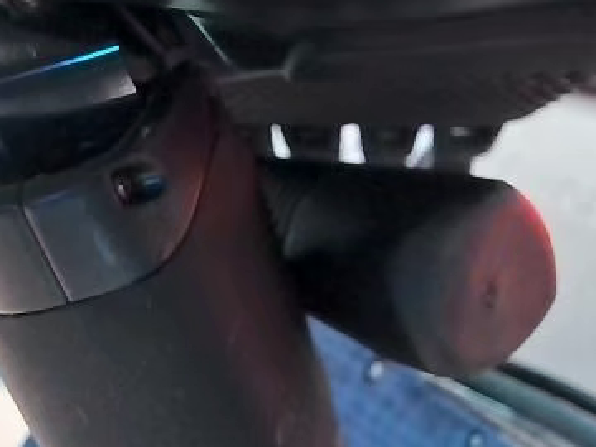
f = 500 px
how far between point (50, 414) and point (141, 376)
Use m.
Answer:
Approximately 0.014 m
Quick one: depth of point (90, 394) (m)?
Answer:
Approximately 0.061 m
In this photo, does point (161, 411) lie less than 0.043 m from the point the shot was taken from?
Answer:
No
